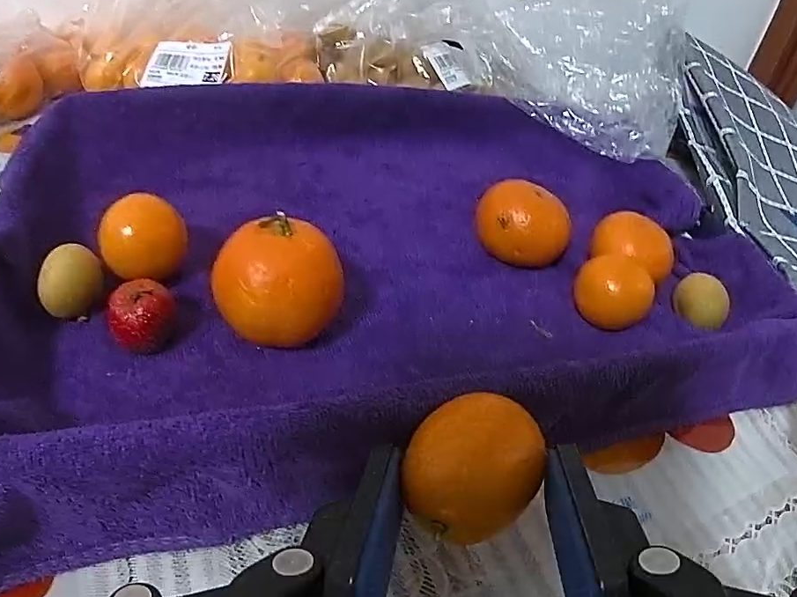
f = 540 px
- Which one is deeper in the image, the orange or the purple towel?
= purple towel
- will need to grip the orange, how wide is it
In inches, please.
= 1.3
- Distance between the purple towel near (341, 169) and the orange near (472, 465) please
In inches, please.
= 7.9
